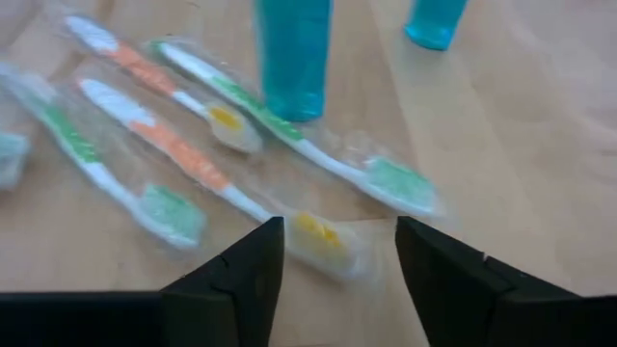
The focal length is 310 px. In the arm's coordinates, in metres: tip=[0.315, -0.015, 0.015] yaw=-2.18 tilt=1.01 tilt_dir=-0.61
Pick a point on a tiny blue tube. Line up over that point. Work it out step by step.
Tiny blue tube: at (292, 19)
Where the gripper would land: (336, 248)
Gap right in the image: about -0.017 m
Gap up in the image: about 0.063 m
Image right, in the arm's axes = (cos(yaw), sin(yaw)) = (cos(-2.18), sin(-2.18)) = (-0.572, -0.820)
Image up, in the arm's axes = (-sin(yaw), cos(yaw)) = (0.820, -0.572)
Move = gap right * image right + gap up * image up = -0.017 * (-0.572, -0.820) + 0.063 * (0.820, -0.572) = (0.061, -0.022) m
New position = tip + move = (0.315, -0.015) + (0.061, -0.022) = (0.376, -0.037) m
Length of the move = sqrt(0.061^2 + (-0.022)^2) = 0.065 m
Lined up to begin with (within 0.02 m)? 0.065 >= 0.02, so no
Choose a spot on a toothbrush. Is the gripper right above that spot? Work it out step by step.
Toothbrush: at (234, 131)
Where the gripper would land: (336, 248)
Gap right in the image: about -0.049 m
Gap up in the image: about 0.061 m
Image right, in the arm's axes = (cos(yaw), sin(yaw)) = (cos(-2.18), sin(-2.18)) = (-0.572, -0.820)
Image up, in the arm's axes = (-sin(yaw), cos(yaw)) = (0.820, -0.572)
Move = gap right * image right + gap up * image up = -0.049 * (-0.572, -0.820) + 0.061 * (0.820, -0.572) = (0.078, 0.005) m
New position = tip + move = (0.315, -0.015) + (0.078, 0.005) = (0.393, -0.010) m
Length of the move = sqrt(0.078^2 + 0.005^2) = 0.078 m
Lined up (within 0.02 m)? 0.078 >= 0.02, so no
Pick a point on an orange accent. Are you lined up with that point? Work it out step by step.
Orange accent: at (196, 164)
Where the gripper would land: (336, 248)
Gap right in the image: about -0.064 m
Gap up in the image: about 0.039 m
Image right, in the arm's axes = (cos(yaw), sin(yaw)) = (cos(-2.18), sin(-2.18)) = (-0.572, -0.820)
Image up, in the arm's axes = (-sin(yaw), cos(yaw)) = (0.820, -0.572)
Move = gap right * image right + gap up * image up = -0.064 * (-0.572, -0.820) + 0.039 * (0.820, -0.572) = (0.069, 0.030) m
New position = tip + move = (0.315, -0.015) + (0.069, 0.030) = (0.384, 0.015) m
Length of the move = sqrt(0.069^2 + 0.030^2) = 0.075 m
Lined up (within 0.02 m)? 0.075 >= 0.02, so no
